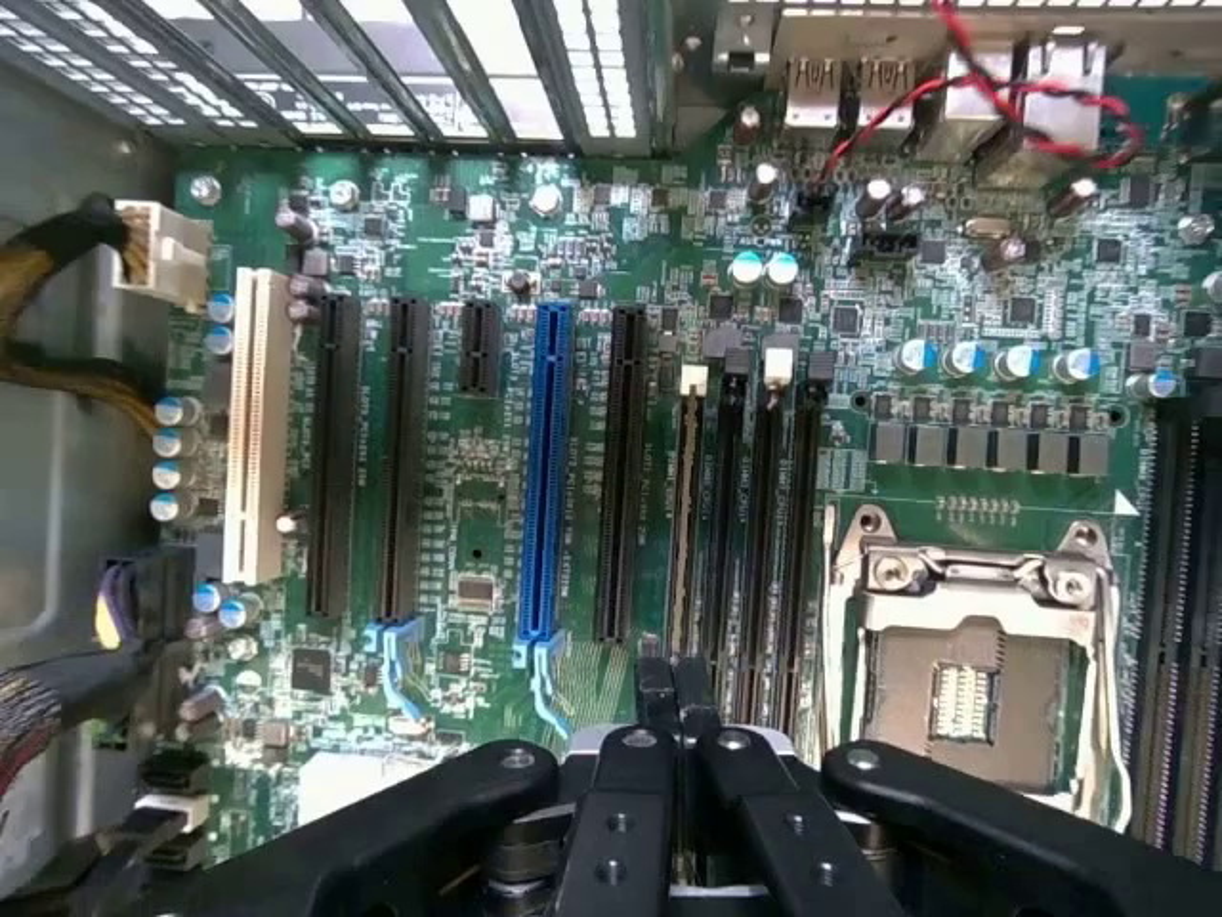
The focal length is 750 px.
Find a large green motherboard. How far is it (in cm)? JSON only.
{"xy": [978, 459], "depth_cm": 19.4}
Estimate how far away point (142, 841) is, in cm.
20.5
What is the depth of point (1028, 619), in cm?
19.2
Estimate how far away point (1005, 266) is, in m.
0.193
